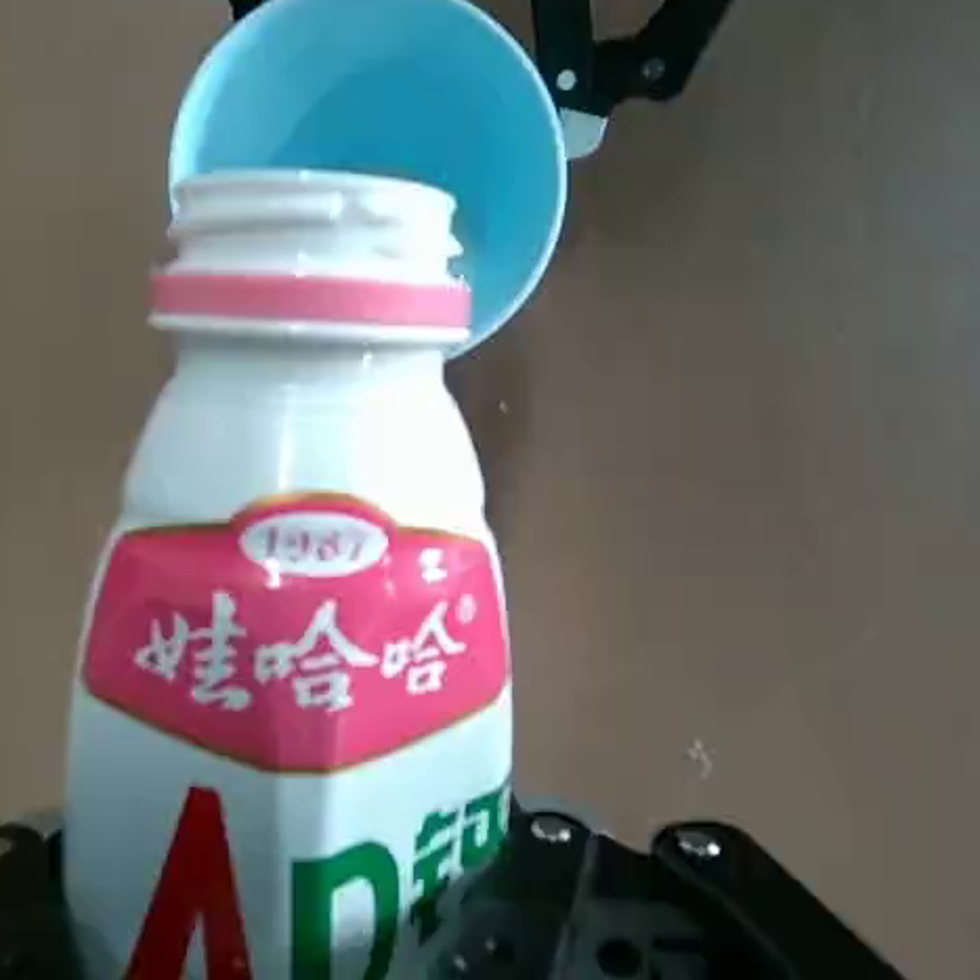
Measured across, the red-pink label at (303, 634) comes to 0.028 meters.
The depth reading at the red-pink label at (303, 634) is 0.085 meters.
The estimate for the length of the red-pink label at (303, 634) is 0.049 meters.
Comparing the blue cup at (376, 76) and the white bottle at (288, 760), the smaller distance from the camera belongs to the white bottle.
